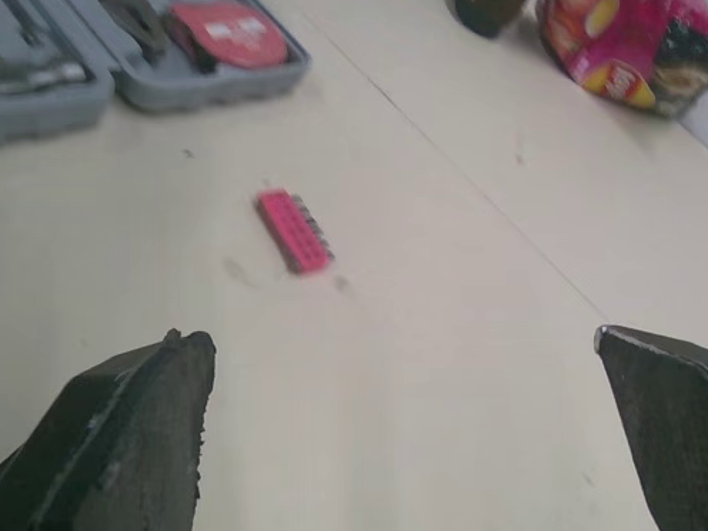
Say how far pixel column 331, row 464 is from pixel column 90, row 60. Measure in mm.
It's about 218 millimetres.

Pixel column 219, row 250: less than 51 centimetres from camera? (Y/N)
Y.

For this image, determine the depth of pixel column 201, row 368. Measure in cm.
Approximately 9.7 centimetres.

